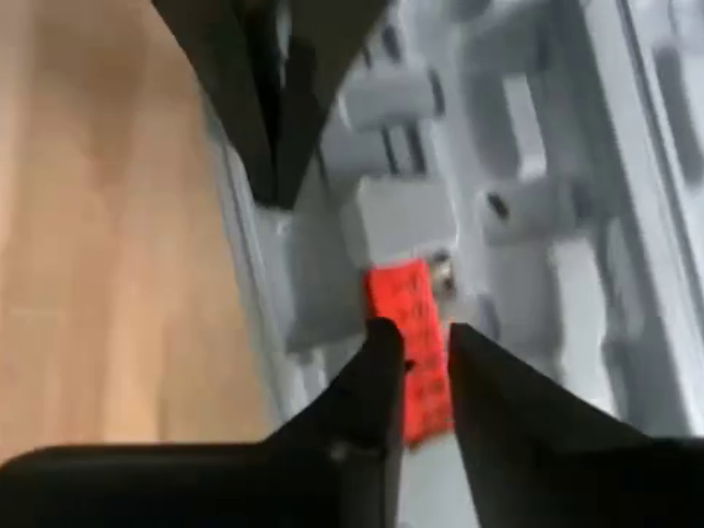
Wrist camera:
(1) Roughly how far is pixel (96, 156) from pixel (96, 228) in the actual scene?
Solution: 0.9 inches.
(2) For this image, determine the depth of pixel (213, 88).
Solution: 4.9 inches.
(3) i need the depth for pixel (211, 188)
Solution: 6.0 inches.
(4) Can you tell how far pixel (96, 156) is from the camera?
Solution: 5.9 inches.
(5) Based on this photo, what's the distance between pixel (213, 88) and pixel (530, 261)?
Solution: 4.4 inches.
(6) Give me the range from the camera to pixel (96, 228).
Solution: 5.8 inches.
